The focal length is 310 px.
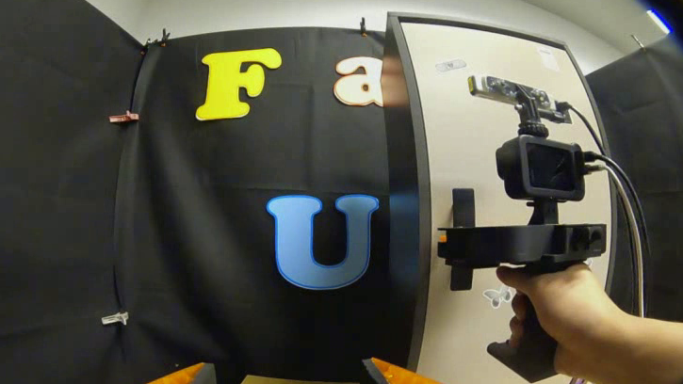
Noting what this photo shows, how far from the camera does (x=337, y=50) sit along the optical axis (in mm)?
932

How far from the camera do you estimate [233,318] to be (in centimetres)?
74.4

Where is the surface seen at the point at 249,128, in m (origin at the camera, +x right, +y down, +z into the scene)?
(-0.261, -0.216, 0.835)

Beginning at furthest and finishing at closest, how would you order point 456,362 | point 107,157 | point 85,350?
point 107,157 > point 85,350 > point 456,362

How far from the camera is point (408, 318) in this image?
397 millimetres

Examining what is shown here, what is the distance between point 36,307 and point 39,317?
0.029m

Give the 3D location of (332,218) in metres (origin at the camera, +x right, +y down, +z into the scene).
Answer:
(-0.025, 0.082, 0.810)

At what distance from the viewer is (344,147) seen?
33.59 inches

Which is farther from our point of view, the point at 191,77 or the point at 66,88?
the point at 191,77

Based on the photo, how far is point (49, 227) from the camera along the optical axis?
1.447ft

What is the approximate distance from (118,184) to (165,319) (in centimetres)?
49.8

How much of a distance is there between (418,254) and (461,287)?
0.249 ft

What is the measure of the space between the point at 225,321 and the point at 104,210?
51.3 cm

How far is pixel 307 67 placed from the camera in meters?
0.897

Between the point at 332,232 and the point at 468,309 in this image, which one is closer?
the point at 468,309

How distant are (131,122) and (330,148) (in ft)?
2.101

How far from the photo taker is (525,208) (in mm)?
379

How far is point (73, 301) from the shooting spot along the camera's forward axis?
46.9 centimetres

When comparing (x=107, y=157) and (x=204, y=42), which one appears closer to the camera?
(x=107, y=157)

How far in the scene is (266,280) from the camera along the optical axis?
0.769 metres

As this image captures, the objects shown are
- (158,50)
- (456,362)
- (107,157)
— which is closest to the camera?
(456,362)

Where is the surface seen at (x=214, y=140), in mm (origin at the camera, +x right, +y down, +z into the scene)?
(-365, -179, 817)

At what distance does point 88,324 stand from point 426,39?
1.036 metres
